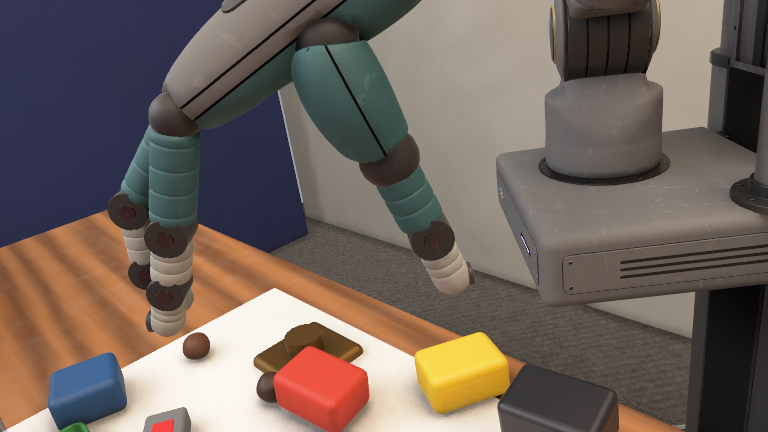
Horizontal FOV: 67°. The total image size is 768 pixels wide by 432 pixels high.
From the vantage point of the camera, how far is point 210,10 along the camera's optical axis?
7.374ft

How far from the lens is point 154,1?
2099 mm

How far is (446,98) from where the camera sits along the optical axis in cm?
199.9

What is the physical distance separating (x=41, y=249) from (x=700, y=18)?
149.3 cm

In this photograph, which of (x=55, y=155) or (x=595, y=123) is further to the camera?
(x=55, y=155)

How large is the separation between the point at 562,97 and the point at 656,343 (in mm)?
1285

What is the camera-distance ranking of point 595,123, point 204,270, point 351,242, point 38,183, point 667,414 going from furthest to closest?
point 351,242
point 38,183
point 667,414
point 204,270
point 595,123

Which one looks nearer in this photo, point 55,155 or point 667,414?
point 667,414

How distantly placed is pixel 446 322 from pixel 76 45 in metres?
1.559

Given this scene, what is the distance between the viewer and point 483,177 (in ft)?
6.595

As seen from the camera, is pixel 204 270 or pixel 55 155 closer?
pixel 204 270

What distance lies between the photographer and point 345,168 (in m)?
2.582

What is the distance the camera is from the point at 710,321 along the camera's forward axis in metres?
0.839

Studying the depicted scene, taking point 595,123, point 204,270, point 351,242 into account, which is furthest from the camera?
point 351,242

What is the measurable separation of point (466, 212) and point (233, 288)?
1423 millimetres

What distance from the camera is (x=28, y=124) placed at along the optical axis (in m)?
1.899

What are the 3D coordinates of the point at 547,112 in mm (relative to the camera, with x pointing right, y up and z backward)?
(192, 121, -677)

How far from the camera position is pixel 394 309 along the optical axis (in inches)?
27.61

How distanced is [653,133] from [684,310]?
1.208 metres

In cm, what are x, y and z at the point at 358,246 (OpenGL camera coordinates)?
(-11.4, -13.6, -257.8)

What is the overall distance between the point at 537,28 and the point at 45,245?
4.440ft

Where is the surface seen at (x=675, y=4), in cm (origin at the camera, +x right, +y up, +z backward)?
(69.3, 50.3, -137.2)

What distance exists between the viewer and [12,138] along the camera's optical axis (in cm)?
187.6
